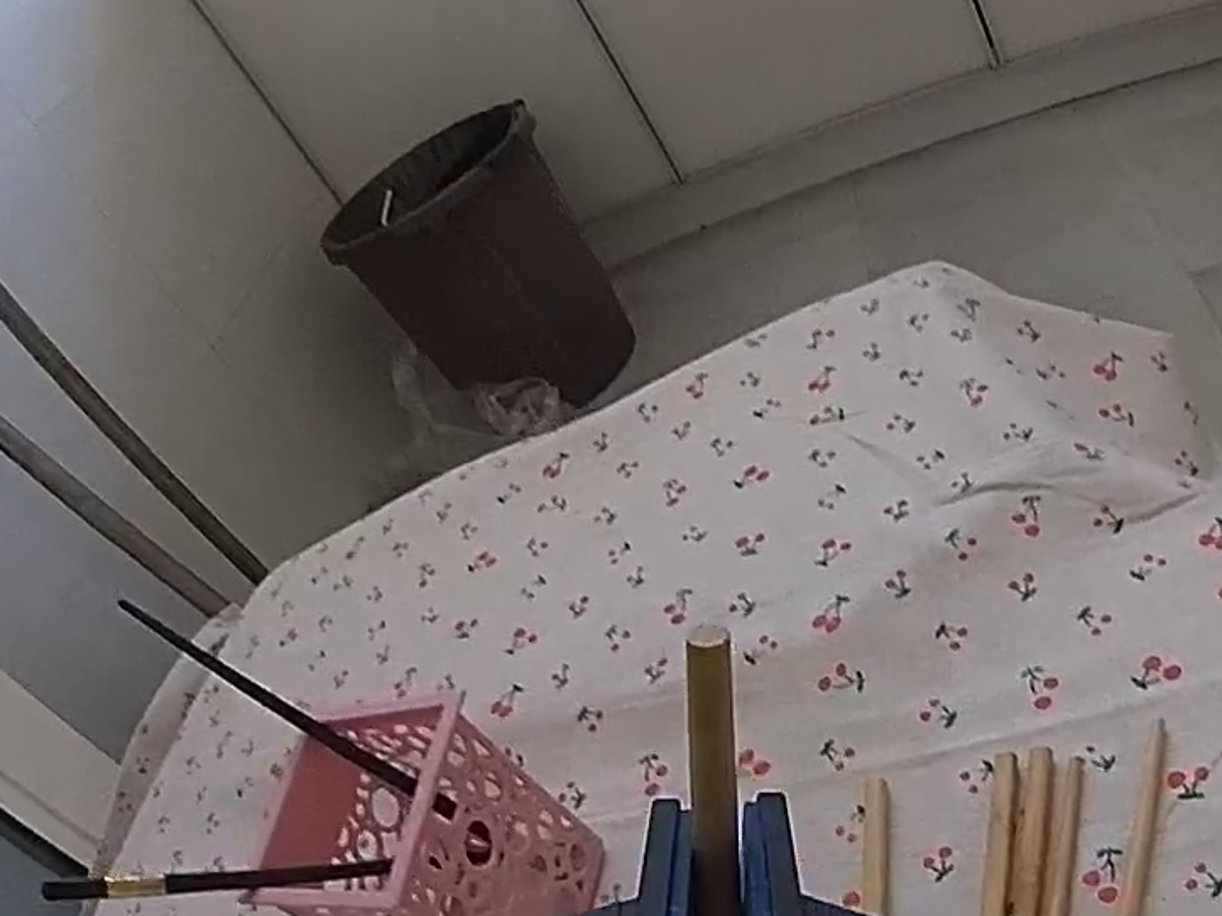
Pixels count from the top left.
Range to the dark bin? 951 mm
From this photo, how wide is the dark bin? 212 mm
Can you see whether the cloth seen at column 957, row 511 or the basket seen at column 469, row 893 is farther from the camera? The cloth
